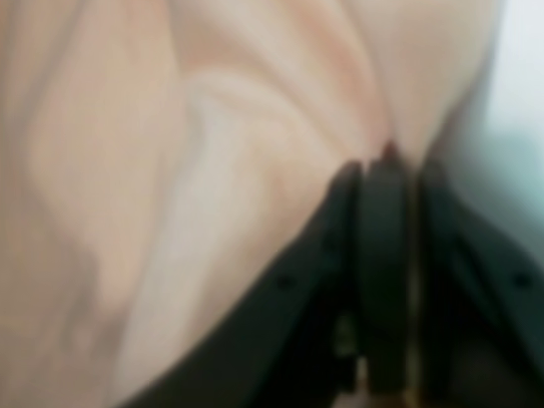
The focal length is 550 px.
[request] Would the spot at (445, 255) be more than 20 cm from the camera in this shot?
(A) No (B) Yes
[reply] (A) No
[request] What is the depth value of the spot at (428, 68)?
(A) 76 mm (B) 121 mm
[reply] (B) 121 mm
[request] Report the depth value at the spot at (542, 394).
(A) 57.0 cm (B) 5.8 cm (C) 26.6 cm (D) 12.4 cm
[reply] (B) 5.8 cm
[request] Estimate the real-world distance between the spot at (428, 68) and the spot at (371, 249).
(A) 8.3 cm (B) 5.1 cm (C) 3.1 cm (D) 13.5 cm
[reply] (B) 5.1 cm
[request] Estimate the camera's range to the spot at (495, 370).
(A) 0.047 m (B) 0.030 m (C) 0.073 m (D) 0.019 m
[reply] (C) 0.073 m
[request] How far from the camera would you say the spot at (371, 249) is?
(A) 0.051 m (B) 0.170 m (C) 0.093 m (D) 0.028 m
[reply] (C) 0.093 m
